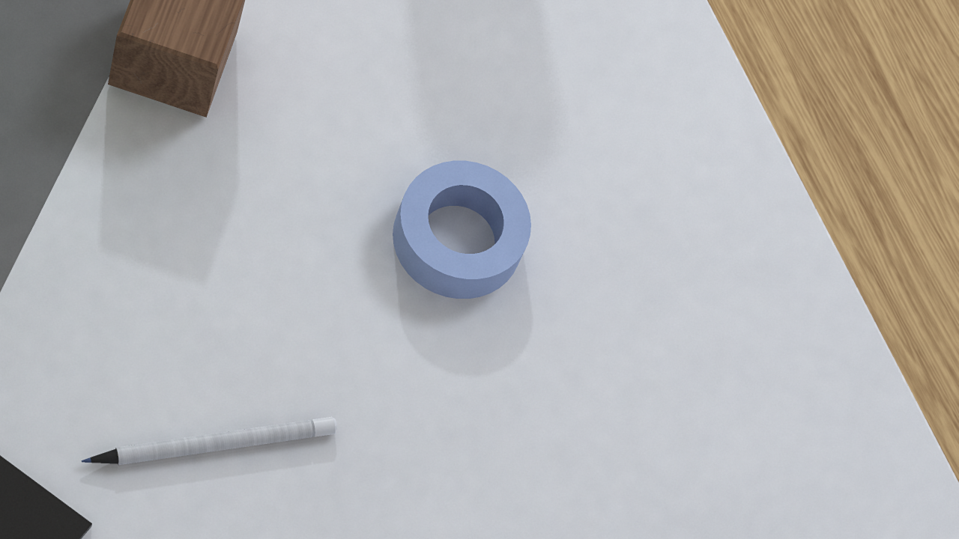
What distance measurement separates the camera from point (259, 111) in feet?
4.220

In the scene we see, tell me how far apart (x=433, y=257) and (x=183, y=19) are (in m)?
0.141

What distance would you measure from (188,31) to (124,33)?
0.085ft

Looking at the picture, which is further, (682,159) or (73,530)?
(682,159)

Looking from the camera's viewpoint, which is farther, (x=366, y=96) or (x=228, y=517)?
(x=366, y=96)

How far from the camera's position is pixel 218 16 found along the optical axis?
1251mm

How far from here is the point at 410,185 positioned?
1263mm

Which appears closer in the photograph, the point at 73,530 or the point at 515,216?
the point at 73,530

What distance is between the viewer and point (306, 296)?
4.110 feet

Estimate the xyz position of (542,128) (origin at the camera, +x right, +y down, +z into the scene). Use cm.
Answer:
(2.7, -6.1, 131.0)

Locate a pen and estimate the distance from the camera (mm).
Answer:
(216, 442), 1209 mm

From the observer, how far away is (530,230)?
126.5 centimetres

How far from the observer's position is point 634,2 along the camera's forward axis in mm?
1347

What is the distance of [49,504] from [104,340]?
0.250ft

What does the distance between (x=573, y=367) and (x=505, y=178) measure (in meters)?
0.084

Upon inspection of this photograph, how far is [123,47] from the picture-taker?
1.246 m

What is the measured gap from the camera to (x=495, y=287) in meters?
1.268

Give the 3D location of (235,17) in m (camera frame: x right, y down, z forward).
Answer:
(-0.100, -0.104, 1.254)
